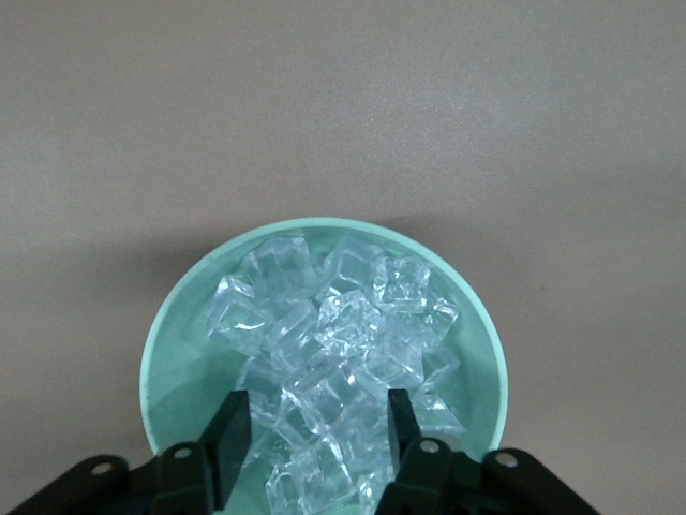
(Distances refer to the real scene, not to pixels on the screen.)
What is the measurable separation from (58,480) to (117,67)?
16.5 cm

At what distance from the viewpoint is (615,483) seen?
213mm

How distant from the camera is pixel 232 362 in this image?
7.01 inches

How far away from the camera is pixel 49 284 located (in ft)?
0.654

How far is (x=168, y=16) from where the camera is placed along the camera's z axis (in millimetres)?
179

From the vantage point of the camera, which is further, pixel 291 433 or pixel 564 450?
pixel 564 450

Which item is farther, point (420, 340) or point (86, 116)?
point (86, 116)

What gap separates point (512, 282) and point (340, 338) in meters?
0.090

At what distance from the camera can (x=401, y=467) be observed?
106mm

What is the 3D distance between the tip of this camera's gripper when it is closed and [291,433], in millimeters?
17

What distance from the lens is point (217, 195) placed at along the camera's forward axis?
0.629 ft

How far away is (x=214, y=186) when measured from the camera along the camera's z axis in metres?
0.191

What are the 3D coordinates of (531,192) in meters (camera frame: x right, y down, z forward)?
(0.085, -0.031, 0.190)

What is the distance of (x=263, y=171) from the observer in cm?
19.0

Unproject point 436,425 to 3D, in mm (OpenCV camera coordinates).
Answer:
(36, 66, 164)

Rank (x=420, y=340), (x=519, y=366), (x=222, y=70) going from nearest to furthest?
(x=420, y=340)
(x=222, y=70)
(x=519, y=366)

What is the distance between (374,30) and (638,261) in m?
0.162

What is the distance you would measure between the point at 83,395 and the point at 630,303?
275 millimetres

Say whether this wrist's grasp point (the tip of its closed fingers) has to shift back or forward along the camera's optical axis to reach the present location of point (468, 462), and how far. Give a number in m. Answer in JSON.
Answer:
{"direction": "back", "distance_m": 0.049}

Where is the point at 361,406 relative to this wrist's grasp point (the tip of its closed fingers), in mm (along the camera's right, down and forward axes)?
(17, -1, 1)

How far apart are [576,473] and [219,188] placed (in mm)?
229

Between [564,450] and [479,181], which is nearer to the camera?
[479,181]

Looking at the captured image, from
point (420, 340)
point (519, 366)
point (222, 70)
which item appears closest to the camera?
point (420, 340)

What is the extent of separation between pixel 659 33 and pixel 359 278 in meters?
0.168

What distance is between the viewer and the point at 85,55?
0.182 m

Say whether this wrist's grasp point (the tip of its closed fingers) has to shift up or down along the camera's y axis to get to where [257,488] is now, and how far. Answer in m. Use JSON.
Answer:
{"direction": "down", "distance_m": 0.036}

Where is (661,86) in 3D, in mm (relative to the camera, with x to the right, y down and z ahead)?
(140, -76, 182)
